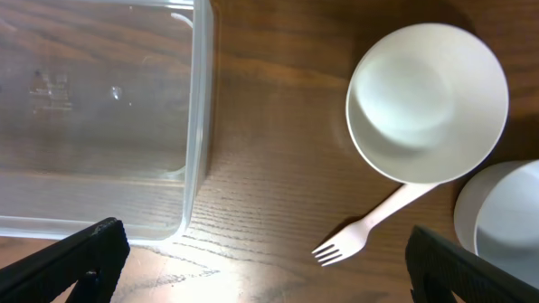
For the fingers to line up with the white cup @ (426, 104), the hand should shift 15 centimeters to the right.
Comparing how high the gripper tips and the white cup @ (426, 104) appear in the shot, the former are lower.
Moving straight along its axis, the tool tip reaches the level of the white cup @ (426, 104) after 18 centimeters.
